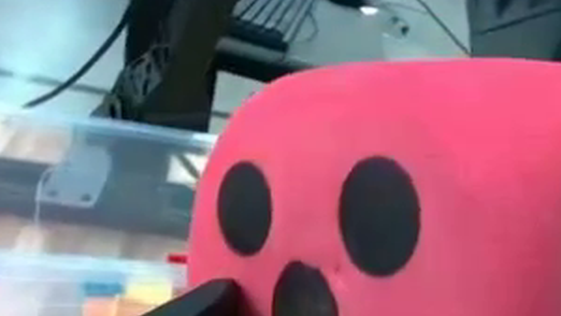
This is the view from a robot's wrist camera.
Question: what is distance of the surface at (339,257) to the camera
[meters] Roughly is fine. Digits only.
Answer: 0.09

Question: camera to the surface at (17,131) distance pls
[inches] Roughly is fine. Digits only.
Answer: 21

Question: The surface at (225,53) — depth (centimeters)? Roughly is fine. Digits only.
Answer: 102

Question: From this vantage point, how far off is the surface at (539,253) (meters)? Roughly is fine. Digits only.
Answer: 0.07

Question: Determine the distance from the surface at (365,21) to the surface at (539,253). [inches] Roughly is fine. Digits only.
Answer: 55

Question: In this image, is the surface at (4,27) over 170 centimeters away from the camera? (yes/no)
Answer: yes

